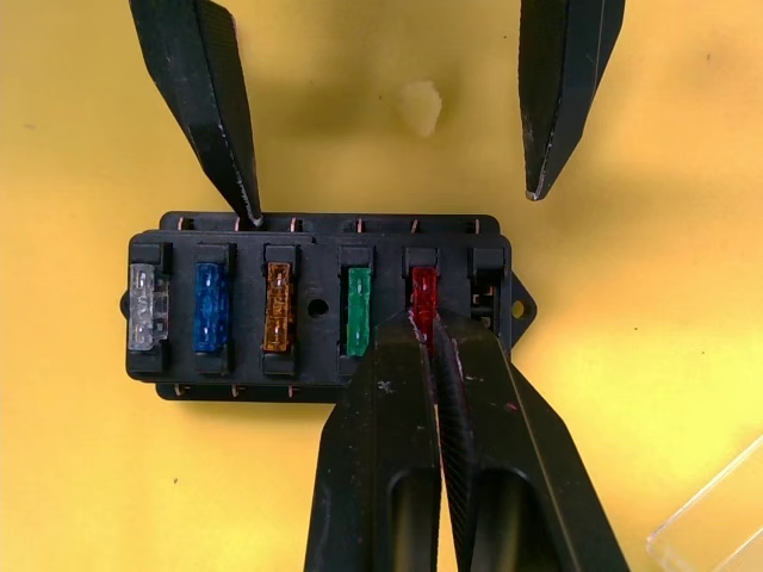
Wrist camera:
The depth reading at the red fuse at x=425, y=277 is 110 mm.
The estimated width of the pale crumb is 13 mm.
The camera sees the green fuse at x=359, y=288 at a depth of 112 mm.
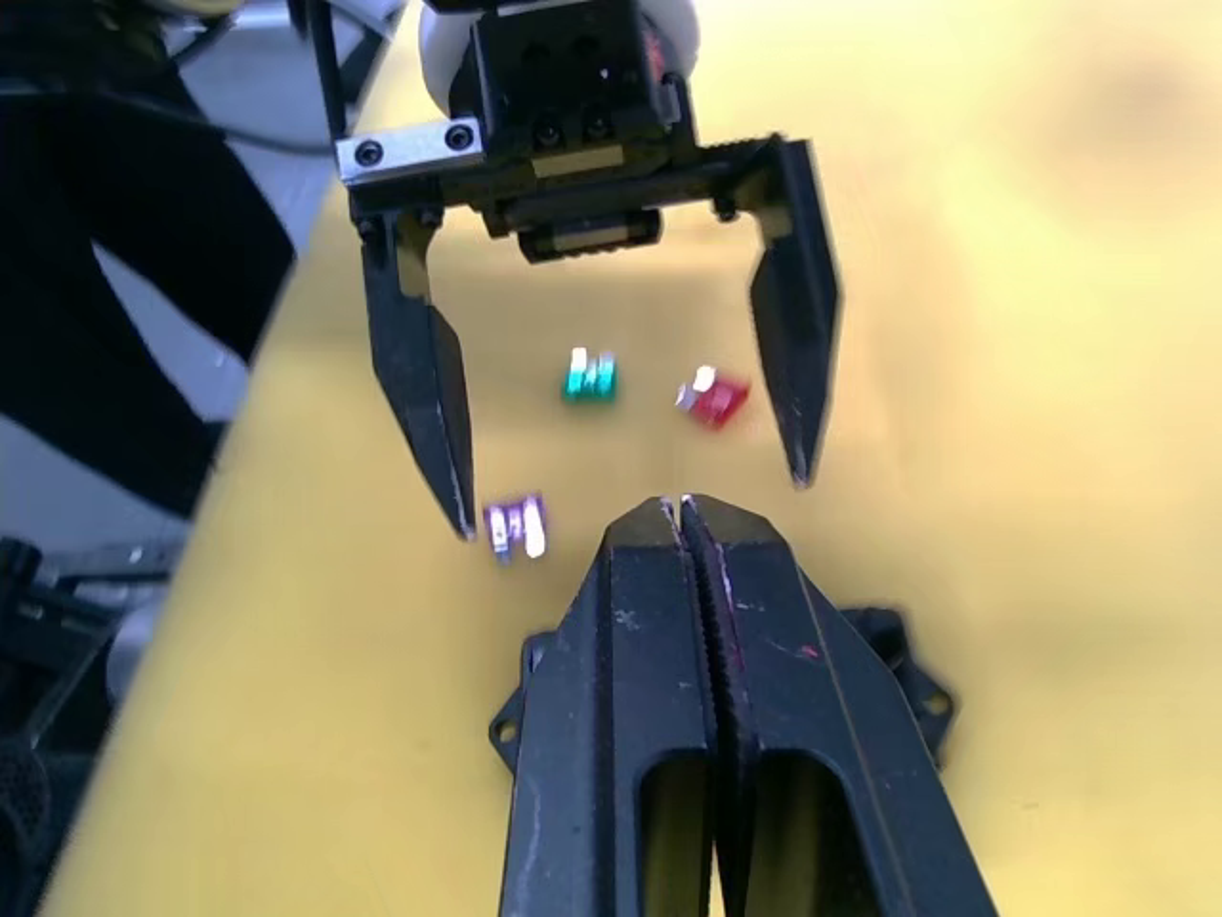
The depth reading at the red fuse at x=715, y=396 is 245 mm.
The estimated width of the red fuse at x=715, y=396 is 17 mm.
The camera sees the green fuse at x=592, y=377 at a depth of 255 mm.
